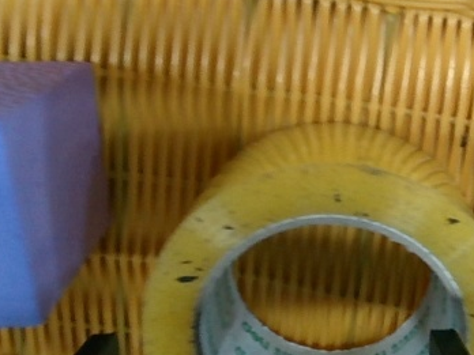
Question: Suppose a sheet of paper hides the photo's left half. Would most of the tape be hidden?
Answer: no

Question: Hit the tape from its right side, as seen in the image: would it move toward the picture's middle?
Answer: yes

